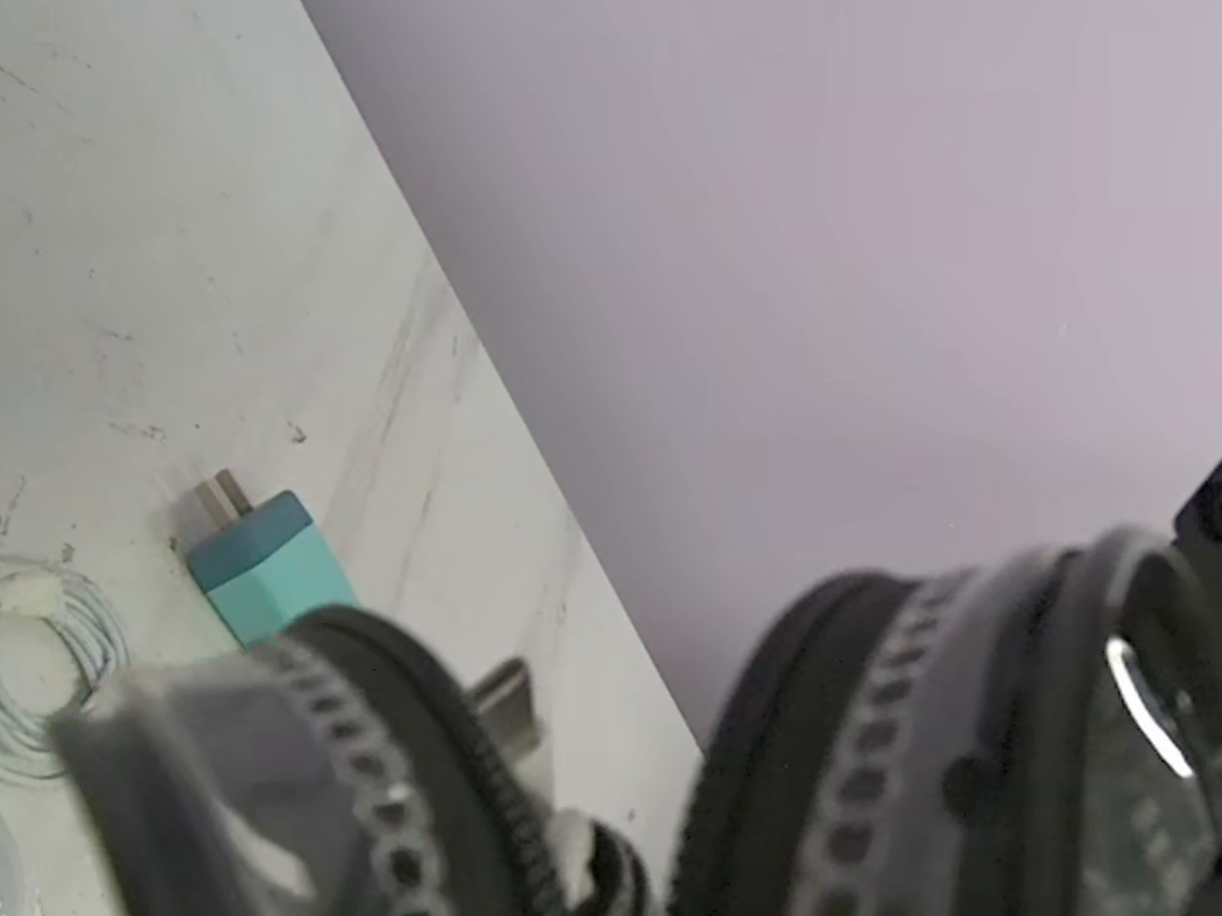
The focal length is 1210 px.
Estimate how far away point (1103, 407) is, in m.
0.677
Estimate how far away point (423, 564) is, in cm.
53.2
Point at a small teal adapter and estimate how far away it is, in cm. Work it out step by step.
Pixel: (258, 564)
Edges: (200, 587), (315, 522)
Apparent size = sqrt((315 - 200)^2 + (587 - 522)^2) = 132 px
Real size: about 4.3 cm
Depth = focal length * real size / apparent size = 1210 * 4.3 / 132 = 39.4 cm
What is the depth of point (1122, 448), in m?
0.684
